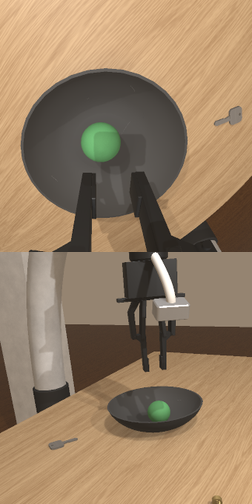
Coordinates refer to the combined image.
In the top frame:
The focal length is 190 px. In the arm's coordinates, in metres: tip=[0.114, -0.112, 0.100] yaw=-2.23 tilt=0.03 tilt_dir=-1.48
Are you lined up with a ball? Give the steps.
Ball: pixel (101, 141)
Spot straight below the gripper: (106, 139)
Error right in the image ≈ -0.005 m
Error up in the image ≈ -0.001 m
Image right, in the arm's axes = (cos(yaw), sin(yaw)) = (cos(-2.23), sin(-2.23)) = (-0.612, -0.790)
Image up, in the arm's axes = (-sin(yaw), cos(yaw)) = (0.790, -0.612)
Move = error right * image right + error up * image up = -0.005 * (-0.612, -0.790) + (-0.001) * (0.790, -0.612) = (0.002, 0.005) m
Target = tip + move = (0.114, -0.112) + (0.002, 0.005) = (0.116, -0.107) m
Distance to move = sqrt(0.002^2 + 0.005^2) = 0.005 m
Lined up (within 0.02 m)? 0.005 < 0.02, so yes
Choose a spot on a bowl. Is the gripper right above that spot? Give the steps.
Bowl: pixel (119, 107)
Spot straight below the gripper: (106, 139)
Error right in the image ≈ 0.016 m
Error up in the image ≈ 0.023 m
Image right, in the arm's axes = (cos(yaw), sin(yaw)) = (cos(-2.23), sin(-2.23)) = (-0.612, -0.790)
Image up, in the arm's axes = (-sin(yaw), cos(yaw)) = (0.790, -0.612)
Move = error right * image right + error up * image up = 0.016 * (-0.612, -0.790) + 0.023 * (0.790, -0.612) = (0.008, -0.027) m
Target = tip + move = (0.114, -0.112) + (0.008, -0.027) = (0.122, -0.139) m
Distance to move = sqrt(0.008^2 + (-0.027)^2) = 0.028 m
Lined up (within 0.02 m)? 0.028 >= 0.02, so no
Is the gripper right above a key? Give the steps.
Key: pixel (232, 116)
Spot straight below the gripper: (106, 139)
Error right in the image ≈ 0.181 m
Error up in the image ≈ 0.009 m
Image right, in the arm's axes = (cos(yaw), sin(yaw)) = (cos(-2.23), sin(-2.23)) = (-0.612, -0.790)
Image up, in the arm's axes = (-sin(yaw), cos(yaw)) = (0.790, -0.612)
Move = error right * image right + error up * image up = 0.181 * (-0.612, -0.790) + 0.009 * (0.790, -0.612) = (-0.104, -0.148) m
Target = tip + move = (0.114, -0.112) + (-0.104, -0.148) = (0.010, -0.260) m
Distance to move = sqrt((-0.104)^2 + (-0.148)^2) = 0.181 m
Lined up (within 0.02 m)? 0.181 >= 0.02, so no
